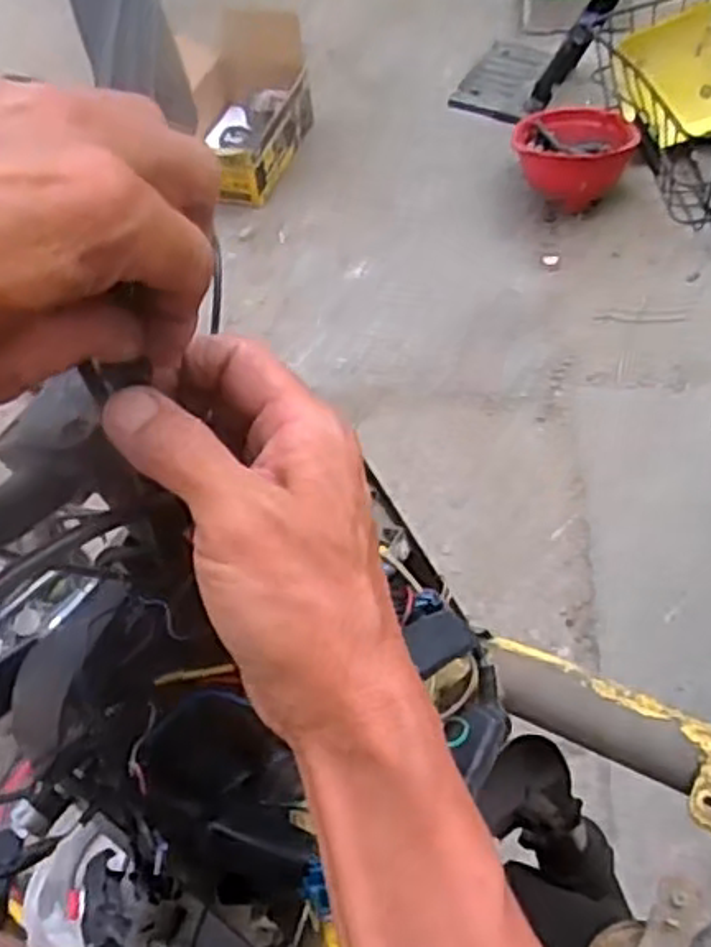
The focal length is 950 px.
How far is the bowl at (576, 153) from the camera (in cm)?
171.1
